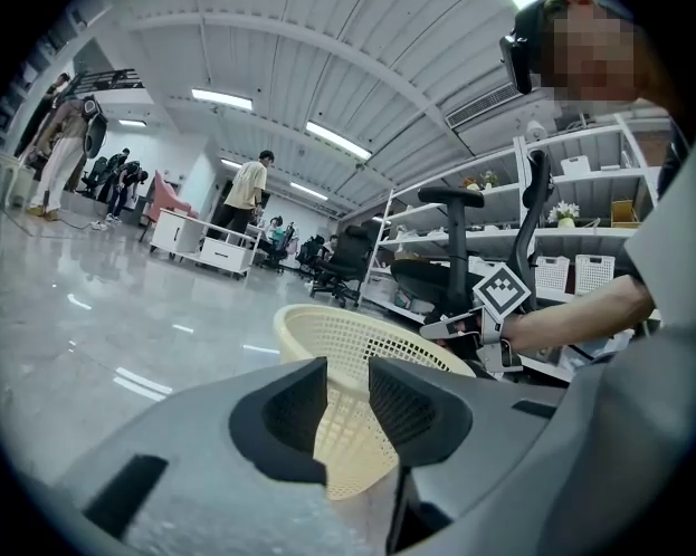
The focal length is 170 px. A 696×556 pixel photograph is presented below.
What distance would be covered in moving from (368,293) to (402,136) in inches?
108.38

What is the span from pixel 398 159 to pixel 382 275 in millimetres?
2482

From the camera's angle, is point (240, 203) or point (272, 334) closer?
point (272, 334)

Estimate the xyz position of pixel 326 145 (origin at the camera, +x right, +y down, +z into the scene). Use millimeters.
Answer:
(-438, -2761, 2949)

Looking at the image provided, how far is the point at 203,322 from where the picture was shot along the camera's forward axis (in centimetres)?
53.7

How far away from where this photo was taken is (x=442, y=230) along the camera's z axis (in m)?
1.629

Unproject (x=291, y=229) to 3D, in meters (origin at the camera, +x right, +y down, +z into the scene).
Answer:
(-1.269, -1.084, 3.558)

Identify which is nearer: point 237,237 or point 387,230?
point 237,237

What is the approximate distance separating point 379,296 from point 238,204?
2225 mm

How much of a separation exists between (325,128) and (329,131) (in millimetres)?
66

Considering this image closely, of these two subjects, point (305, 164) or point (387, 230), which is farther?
point (305, 164)

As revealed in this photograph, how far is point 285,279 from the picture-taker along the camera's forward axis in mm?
2819

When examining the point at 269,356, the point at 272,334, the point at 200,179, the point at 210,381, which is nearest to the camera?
the point at 210,381

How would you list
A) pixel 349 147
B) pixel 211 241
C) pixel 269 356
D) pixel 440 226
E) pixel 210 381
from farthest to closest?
pixel 349 147
pixel 440 226
pixel 211 241
pixel 269 356
pixel 210 381

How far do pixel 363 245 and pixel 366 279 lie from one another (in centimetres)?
54.5

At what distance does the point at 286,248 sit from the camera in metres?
3.638

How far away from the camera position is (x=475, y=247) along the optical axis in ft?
4.717

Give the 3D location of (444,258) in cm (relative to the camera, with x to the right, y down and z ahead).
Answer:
(130.4, -26.2, 210.2)

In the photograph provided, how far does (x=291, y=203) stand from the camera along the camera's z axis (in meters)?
5.405

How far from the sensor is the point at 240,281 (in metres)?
1.476

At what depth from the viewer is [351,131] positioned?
248.8cm

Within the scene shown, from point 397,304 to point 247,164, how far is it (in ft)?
8.913

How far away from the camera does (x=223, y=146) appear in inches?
135.66
